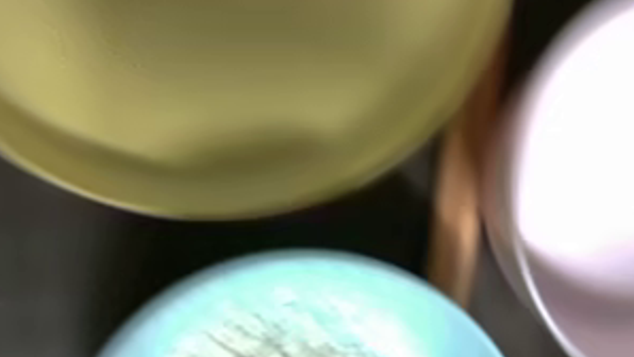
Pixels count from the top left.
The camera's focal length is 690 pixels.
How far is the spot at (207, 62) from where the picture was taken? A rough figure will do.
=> 22 centimeters.
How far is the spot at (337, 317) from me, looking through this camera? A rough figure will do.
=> 20 centimeters.
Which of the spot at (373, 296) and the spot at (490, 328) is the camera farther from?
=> The spot at (490, 328).
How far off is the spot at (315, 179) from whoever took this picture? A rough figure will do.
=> 21 centimeters.
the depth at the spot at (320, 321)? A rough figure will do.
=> 20 centimeters.
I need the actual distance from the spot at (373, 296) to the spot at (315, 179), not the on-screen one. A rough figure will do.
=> 4 centimeters.
